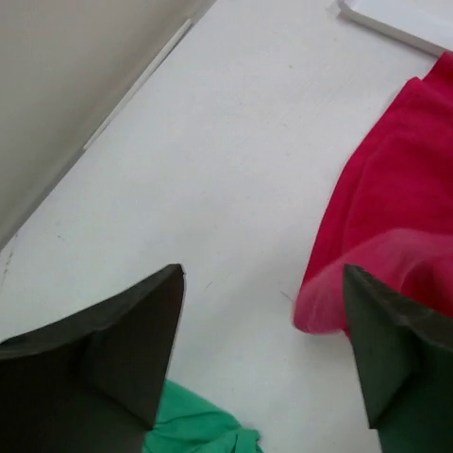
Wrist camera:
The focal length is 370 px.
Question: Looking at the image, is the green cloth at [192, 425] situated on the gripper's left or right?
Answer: left

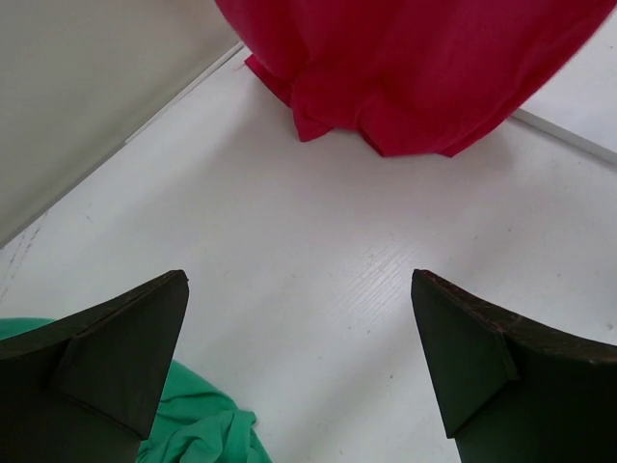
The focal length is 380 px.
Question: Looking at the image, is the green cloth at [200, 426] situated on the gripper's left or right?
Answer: left

